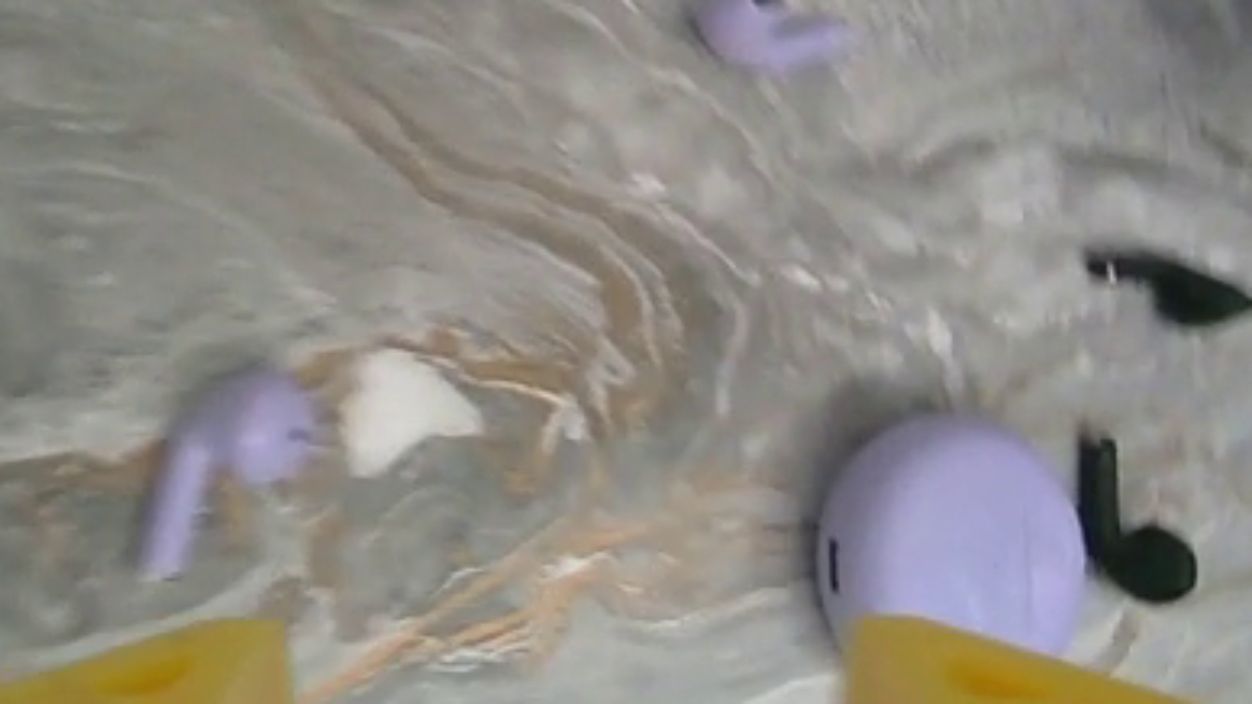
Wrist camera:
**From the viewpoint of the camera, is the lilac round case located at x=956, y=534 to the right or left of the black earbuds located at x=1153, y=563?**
left

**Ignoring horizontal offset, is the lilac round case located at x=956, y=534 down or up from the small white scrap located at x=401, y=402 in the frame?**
down

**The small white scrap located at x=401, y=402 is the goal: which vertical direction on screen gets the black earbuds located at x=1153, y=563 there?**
up

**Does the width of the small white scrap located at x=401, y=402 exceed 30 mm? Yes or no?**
no

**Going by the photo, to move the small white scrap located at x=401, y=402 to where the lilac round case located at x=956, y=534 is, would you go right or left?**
right

